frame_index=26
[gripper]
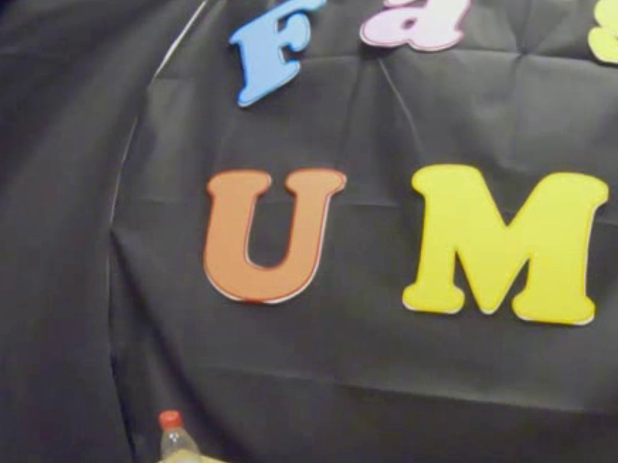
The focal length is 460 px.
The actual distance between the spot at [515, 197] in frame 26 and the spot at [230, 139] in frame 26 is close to 64.4 cm.
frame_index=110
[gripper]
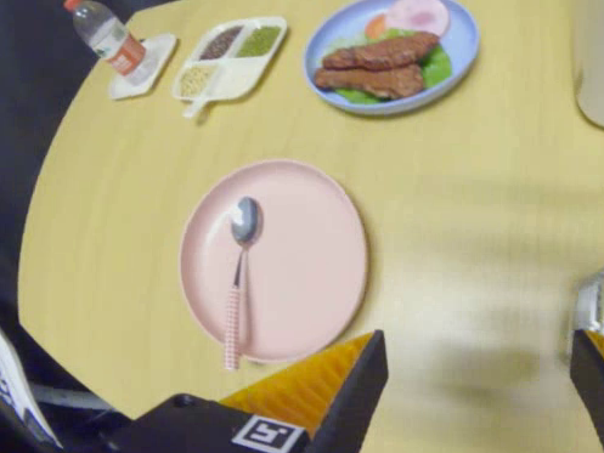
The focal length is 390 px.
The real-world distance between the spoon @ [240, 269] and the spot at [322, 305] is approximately 9.5 cm.
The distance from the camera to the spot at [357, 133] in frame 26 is 88.6 cm.
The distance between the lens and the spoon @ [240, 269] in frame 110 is 38.8 cm.
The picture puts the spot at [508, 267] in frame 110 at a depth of 29.2 cm.
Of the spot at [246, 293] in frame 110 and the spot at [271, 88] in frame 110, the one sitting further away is the spot at [271, 88] in frame 110.
